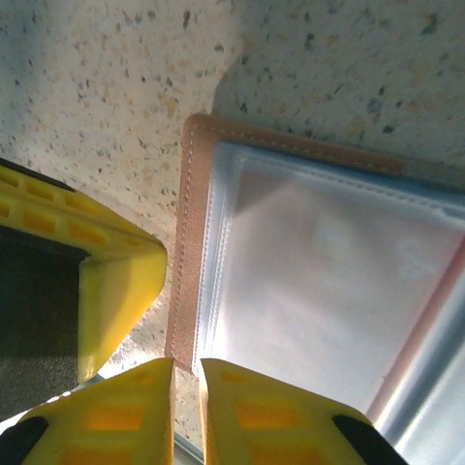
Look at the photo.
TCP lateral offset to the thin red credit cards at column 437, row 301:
right by 2.2 in
